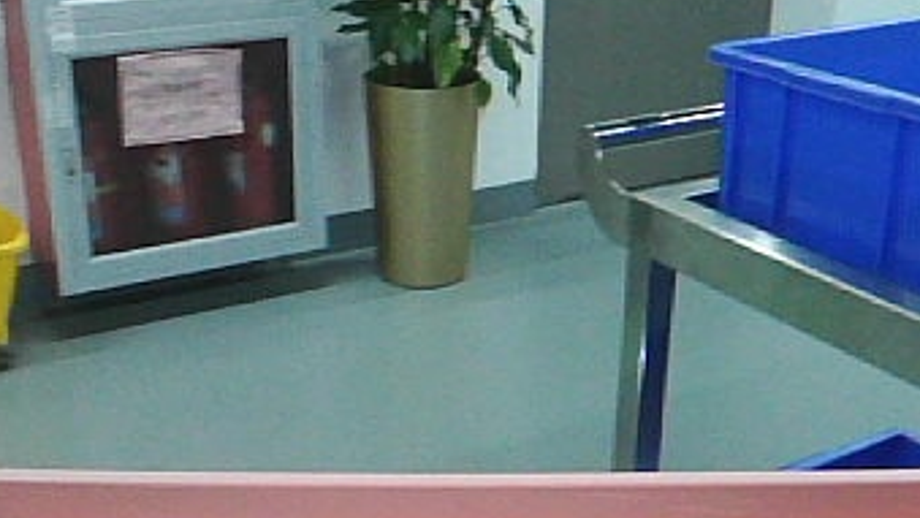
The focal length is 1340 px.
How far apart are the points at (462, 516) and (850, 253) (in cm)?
94.6
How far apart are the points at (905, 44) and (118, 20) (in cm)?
207.6
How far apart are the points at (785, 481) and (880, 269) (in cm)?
90.1
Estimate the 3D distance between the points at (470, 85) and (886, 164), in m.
2.153
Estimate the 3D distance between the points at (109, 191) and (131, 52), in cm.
34.1
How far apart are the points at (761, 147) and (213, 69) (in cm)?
203.0
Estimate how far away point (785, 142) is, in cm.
131.4
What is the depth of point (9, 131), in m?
3.244
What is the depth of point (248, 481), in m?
0.403
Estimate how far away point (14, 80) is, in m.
3.212
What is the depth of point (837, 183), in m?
1.280
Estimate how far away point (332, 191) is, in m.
3.315
